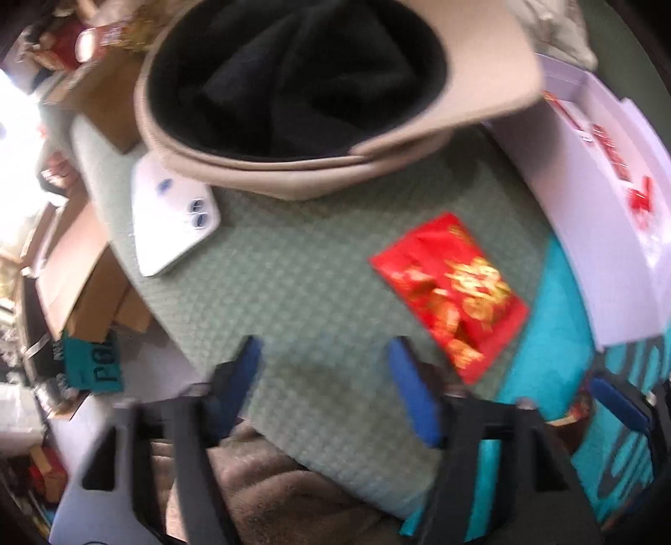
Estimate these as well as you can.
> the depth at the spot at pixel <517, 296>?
About 0.113 meters from the camera.
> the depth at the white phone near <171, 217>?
About 0.155 meters from the camera.
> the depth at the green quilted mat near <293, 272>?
About 0.137 meters from the camera.
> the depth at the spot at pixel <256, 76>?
About 0.118 meters from the camera.
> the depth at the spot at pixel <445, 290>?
About 0.117 meters from the camera.
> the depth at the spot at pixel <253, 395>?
About 0.121 meters from the camera.
